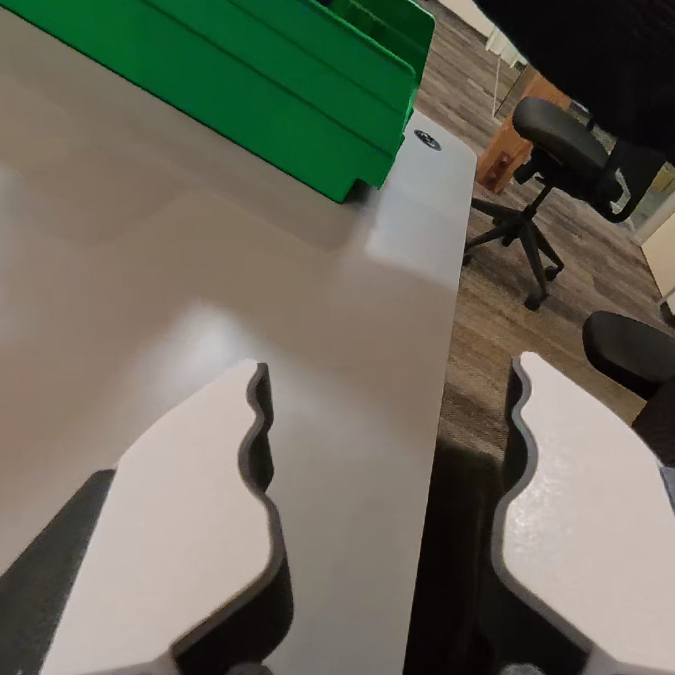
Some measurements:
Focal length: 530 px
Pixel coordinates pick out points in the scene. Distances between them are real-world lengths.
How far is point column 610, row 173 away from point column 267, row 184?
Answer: 1880 mm
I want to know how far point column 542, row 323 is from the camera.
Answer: 2093 mm
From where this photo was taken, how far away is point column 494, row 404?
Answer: 1557 mm
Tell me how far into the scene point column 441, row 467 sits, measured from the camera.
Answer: 337 mm
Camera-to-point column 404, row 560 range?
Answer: 203 mm
